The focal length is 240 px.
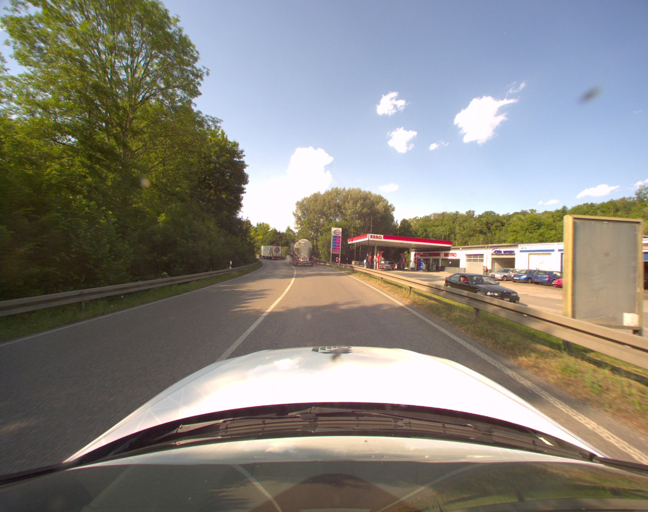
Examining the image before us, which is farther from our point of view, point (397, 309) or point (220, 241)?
point (220, 241)

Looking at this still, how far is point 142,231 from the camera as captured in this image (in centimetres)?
1495

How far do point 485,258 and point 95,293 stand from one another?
40170 mm

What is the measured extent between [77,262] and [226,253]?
16.6 meters

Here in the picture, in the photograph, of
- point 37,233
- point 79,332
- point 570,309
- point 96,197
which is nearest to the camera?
point 570,309

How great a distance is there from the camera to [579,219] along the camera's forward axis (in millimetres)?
4224

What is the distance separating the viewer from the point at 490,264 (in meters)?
33.8

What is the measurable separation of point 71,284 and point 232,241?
22.1 metres

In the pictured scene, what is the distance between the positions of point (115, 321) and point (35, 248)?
3.46 metres

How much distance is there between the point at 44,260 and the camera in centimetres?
727

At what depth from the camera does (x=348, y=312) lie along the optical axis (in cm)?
655

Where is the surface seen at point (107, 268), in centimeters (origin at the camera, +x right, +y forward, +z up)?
(-776, 851, -50)

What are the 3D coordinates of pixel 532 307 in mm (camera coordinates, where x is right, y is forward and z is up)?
(3277, 3897, -842)

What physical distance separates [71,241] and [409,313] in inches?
422

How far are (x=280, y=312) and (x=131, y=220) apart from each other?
14253 millimetres

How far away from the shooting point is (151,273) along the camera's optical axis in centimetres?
1385

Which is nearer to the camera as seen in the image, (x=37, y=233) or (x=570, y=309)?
(x=570, y=309)

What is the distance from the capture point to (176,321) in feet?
19.2

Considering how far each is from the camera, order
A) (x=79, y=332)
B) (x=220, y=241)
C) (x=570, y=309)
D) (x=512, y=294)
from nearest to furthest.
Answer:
(x=570, y=309) → (x=79, y=332) → (x=512, y=294) → (x=220, y=241)

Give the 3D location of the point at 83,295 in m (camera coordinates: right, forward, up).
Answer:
(-6.77, 6.69, -1.11)

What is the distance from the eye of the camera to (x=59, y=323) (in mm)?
5624

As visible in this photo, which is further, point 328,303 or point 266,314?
point 328,303

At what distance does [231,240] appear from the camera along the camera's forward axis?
96.5ft
